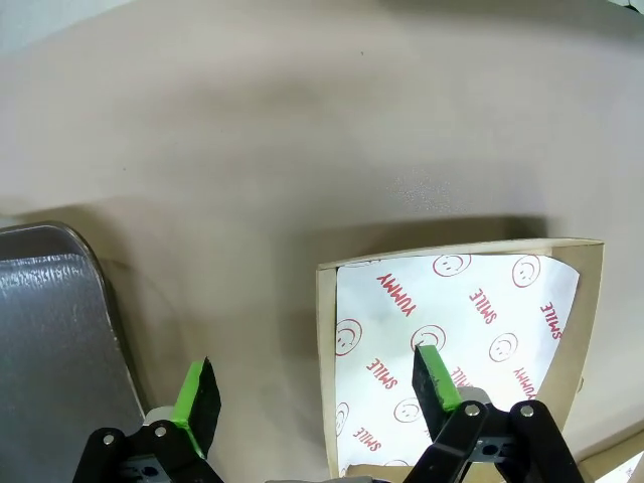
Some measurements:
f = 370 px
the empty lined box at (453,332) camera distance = 6.7 in
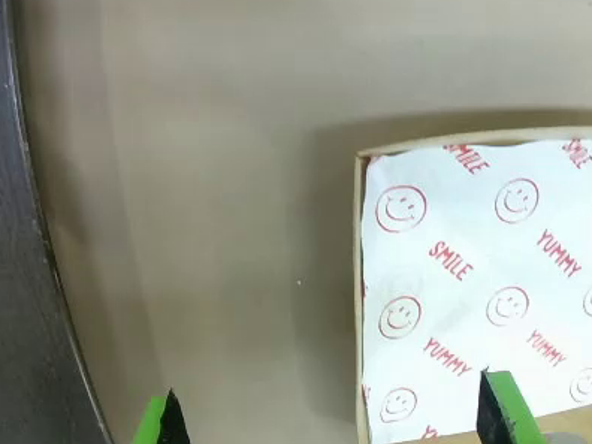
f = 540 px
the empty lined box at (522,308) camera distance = 8.0 in
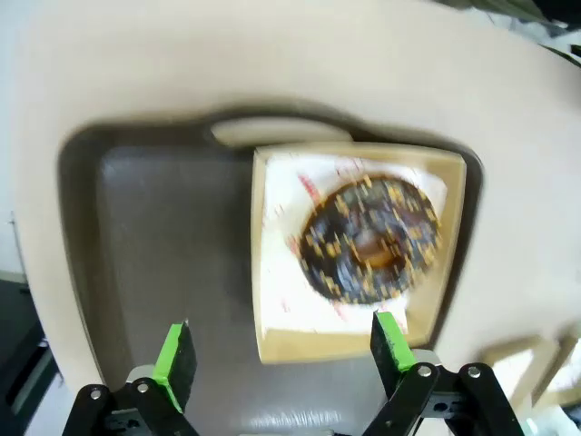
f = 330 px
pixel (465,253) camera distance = 8.7 in
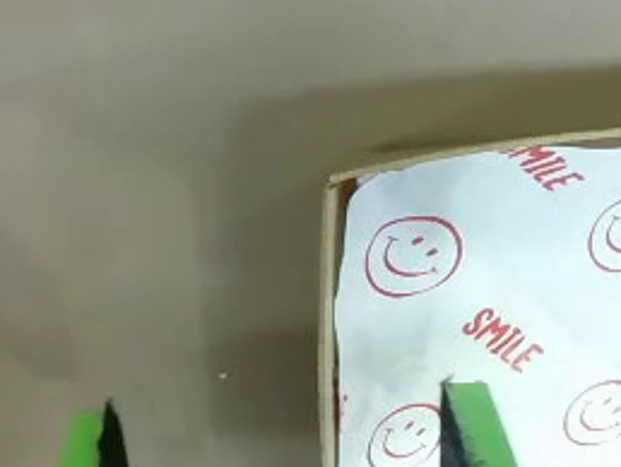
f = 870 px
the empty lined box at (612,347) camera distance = 7.0 in
